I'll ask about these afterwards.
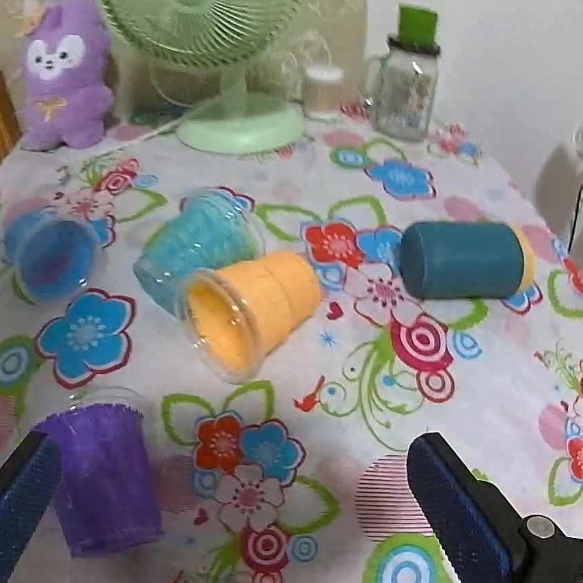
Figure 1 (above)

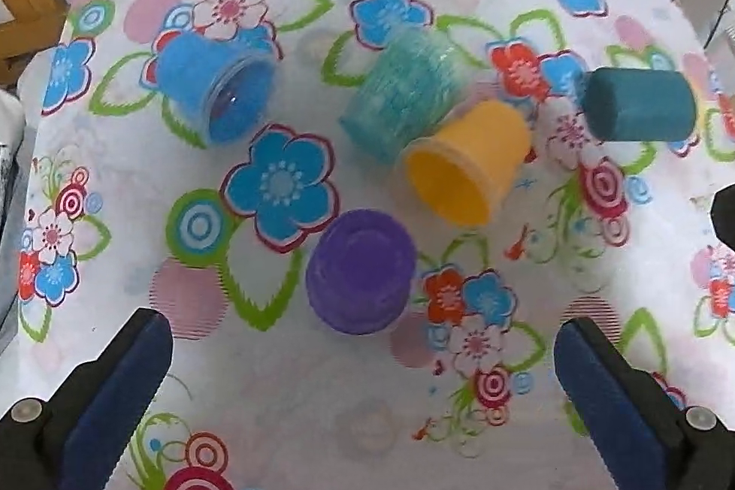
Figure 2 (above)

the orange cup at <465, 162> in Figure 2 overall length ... 9 centimeters
